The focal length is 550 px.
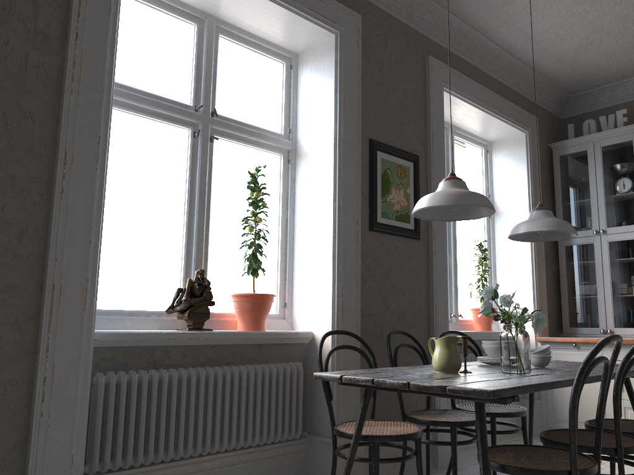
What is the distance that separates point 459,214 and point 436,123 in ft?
5.31

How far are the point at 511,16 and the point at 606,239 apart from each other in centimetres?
219

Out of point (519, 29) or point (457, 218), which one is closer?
point (457, 218)

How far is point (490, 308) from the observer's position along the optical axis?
2.57m

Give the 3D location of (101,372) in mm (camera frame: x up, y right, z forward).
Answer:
(-606, -1077, 2466)

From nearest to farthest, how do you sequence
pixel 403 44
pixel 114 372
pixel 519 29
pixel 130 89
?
pixel 114 372
pixel 130 89
pixel 403 44
pixel 519 29

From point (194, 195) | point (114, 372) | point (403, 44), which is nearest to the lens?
point (114, 372)

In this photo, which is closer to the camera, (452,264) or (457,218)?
(457,218)

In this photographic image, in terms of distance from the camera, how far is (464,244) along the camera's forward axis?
11.5 meters

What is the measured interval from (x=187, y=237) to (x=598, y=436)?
2200 millimetres

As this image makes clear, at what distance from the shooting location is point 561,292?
5.23 metres

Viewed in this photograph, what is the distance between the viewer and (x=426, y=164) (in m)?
4.03

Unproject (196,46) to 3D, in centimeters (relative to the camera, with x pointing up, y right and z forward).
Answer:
(112, -85, 322)

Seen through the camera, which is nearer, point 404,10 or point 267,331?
point 267,331

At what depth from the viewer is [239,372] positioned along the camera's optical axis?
2882 millimetres

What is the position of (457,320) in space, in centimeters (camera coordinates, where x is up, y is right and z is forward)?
(-72, 101, 473)

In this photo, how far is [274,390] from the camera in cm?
299

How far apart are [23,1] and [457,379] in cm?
232

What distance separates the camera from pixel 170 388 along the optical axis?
103 inches

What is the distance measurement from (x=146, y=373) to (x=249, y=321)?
676 mm

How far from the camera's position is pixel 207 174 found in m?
3.15

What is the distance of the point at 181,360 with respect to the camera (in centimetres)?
274

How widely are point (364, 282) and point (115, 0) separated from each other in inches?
79.6
